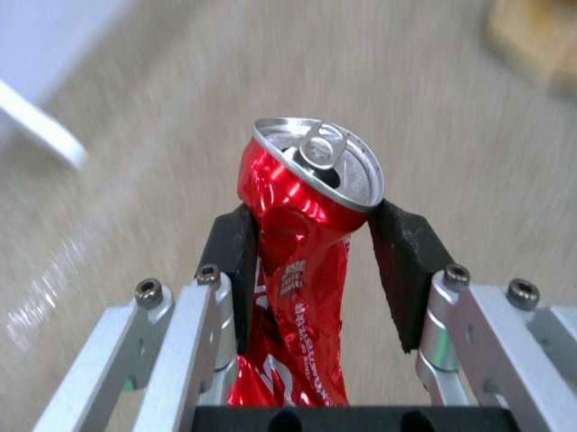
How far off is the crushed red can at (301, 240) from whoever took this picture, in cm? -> Around 10.9 cm.
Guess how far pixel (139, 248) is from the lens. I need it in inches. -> Maybe 13.8 in.
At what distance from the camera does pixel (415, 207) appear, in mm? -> Around 303 mm.
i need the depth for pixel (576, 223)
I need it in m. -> That's 0.265 m.
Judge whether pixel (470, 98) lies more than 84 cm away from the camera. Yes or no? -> No.
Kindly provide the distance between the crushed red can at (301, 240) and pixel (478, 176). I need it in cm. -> Approximately 27.4 cm.
